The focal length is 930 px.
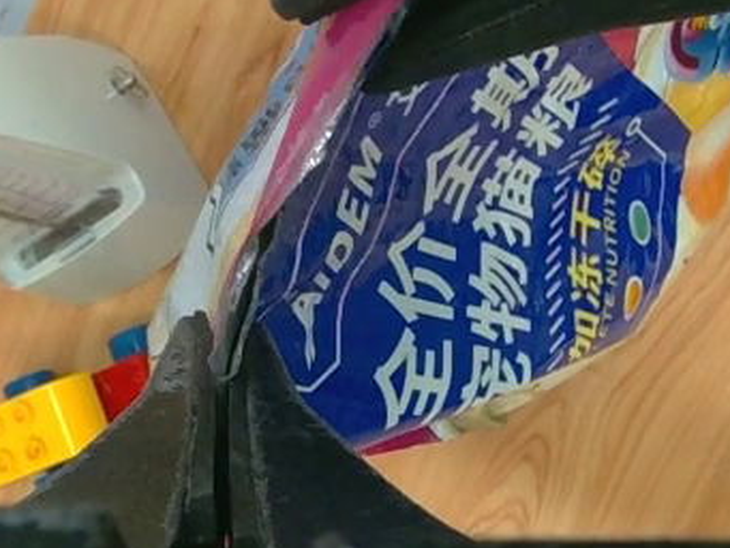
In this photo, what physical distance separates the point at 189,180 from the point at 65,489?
36.2 centimetres

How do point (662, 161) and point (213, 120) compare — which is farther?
point (213, 120)

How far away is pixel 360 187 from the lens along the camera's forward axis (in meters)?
0.159

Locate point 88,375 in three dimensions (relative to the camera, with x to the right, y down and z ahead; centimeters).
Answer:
(-11.8, 4.3, 38.4)

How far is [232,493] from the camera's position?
0.272 feet

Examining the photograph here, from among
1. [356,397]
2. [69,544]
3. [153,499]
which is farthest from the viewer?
[356,397]

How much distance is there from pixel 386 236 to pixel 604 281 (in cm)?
7.4

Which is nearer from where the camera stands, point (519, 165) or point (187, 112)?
point (519, 165)

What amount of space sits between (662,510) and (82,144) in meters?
0.280

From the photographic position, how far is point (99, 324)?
18.00 inches

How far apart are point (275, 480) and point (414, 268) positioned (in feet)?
0.314

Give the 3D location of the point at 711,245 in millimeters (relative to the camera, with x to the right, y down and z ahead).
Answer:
(139, -13, 399)

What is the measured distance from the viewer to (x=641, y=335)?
0.405 m

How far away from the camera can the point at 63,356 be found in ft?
1.516

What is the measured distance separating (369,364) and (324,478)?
0.267 feet

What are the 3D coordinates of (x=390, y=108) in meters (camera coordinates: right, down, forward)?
(0.004, -0.029, 0.162)

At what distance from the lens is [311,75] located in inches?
4.79

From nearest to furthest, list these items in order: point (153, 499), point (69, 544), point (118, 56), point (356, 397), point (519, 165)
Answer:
point (69, 544) < point (153, 499) < point (356, 397) < point (519, 165) < point (118, 56)

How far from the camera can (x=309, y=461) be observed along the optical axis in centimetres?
9.1

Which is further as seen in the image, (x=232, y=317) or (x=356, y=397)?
(x=356, y=397)

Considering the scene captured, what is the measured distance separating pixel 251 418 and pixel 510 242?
0.107 meters

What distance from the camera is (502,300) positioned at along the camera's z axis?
0.635ft

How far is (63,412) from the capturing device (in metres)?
0.372
